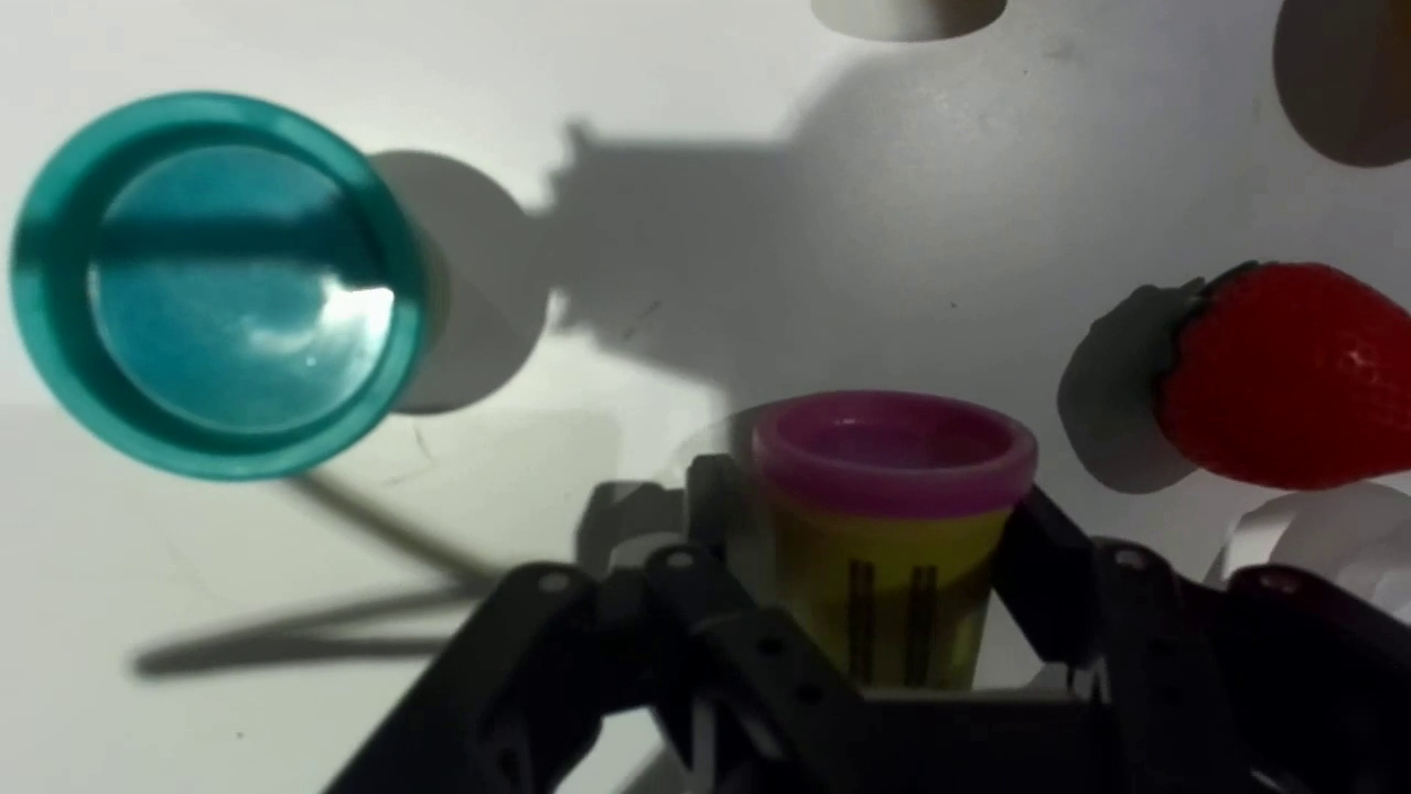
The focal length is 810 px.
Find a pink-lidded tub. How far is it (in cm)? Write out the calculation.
Location: (892, 551)
Opposite edges: (767, 518), (992, 556)
Size in pixels = sqrt((992 - 767)**2 + (556 - 518)**2) = 228 px
Actual size ~ 3.9 cm
Depth = focal length * actual size / size in pixels = 810 * 3.9 / 228 = 13.9 cm
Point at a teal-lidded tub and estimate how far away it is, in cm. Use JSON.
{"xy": [222, 287], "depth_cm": 11.4}
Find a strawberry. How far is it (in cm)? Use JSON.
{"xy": [1290, 376], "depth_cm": 14.7}
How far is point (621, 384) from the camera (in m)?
0.171
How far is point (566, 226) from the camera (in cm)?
16.5
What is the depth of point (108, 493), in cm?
16.3
